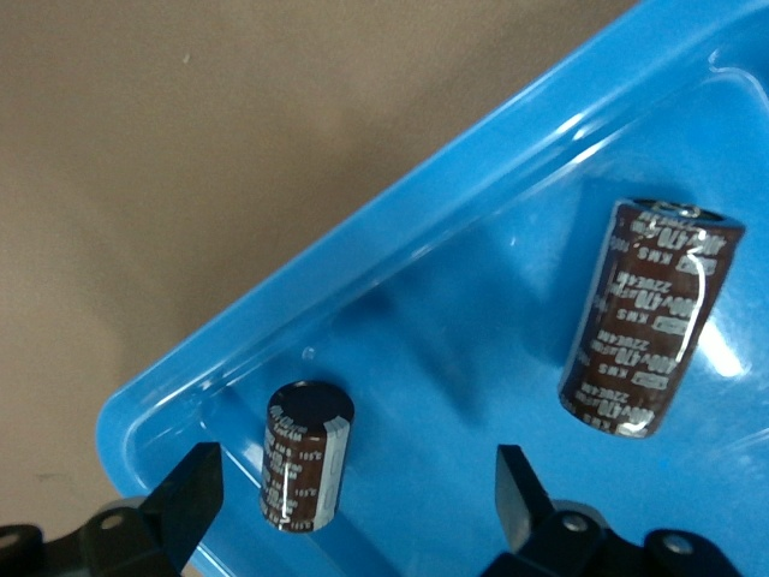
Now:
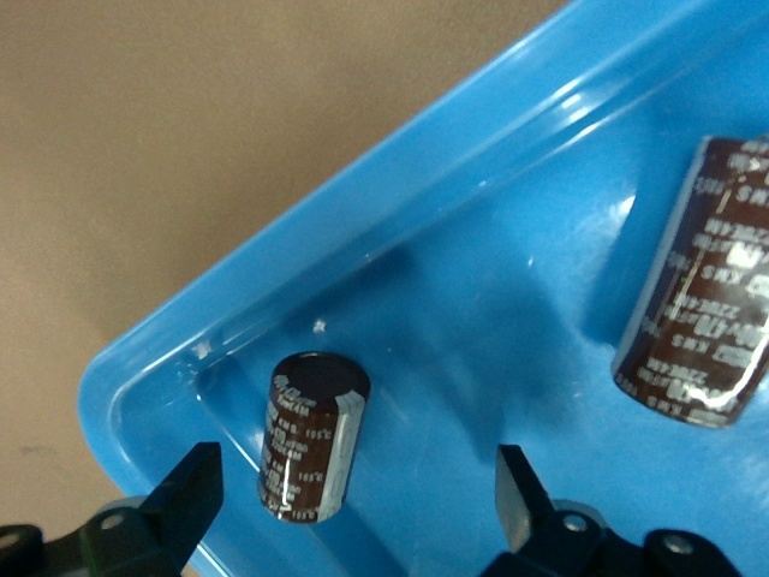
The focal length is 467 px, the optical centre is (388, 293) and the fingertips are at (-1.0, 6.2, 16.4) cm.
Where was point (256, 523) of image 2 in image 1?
[258, 533]
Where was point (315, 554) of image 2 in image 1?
[314, 559]
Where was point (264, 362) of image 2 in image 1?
[261, 392]
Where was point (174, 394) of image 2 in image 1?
[182, 424]
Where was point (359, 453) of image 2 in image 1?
[348, 468]
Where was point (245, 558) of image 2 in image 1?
[248, 562]
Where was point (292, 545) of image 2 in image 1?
[292, 551]
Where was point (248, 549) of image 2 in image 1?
[250, 555]
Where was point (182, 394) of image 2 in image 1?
[188, 423]
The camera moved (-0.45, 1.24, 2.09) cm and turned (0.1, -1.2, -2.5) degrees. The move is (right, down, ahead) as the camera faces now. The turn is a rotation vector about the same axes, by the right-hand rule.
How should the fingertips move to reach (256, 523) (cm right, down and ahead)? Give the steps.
Match in image 1: (258, 533)
Lens distortion: small
Corrected for the turn = (258, 533) rotated by (-0.1, 1.2, 2.5) degrees = (258, 527)
Parallax in y = 527 - 523 = 4 px, too small to triangulate
Depth by eye ≈ 16.8 cm
Right of the camera = (x - centre x) × depth / focal length = (256 - 388) × 16.8 / 467 = -4.7 cm
Down from the camera = (y - centre y) × depth / focal length = (523 - 293) × 16.8 / 467 = 8.3 cm
From the fingertips = (right, down, depth) - fingertips = (-4.7, 8.3, 16.8) - (-1.0, 6.2, 16.4) = (-3.7, 2.1, 0.4) cm
Is that point where the fingertips would close? no
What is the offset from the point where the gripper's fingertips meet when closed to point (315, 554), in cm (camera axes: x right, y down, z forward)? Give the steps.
Match in image 1: (314, 559)
Lens distortion: small
Corrected for the turn = (314, 559) rotated by (-0.1, 1.2, 2.5) degrees = (312, 556)
Parallax in x = 312 - 315 = -3 px, too small to triangulate
Depth by eye ≈ 17.4 cm
Right of the camera = (x - centre x) × depth / focal length = (315 - 388) × 17.4 / 467 = -2.7 cm
Down from the camera = (y - centre y) × depth / focal length = (554 - 293) × 17.4 / 467 = 9.7 cm
From the fingertips = (right, down, depth) - fingertips = (-2.7, 9.7, 17.4) - (-1.0, 6.2, 16.4) = (-1.7, 3.5, 1.0) cm
Is that point where the fingertips would close? no
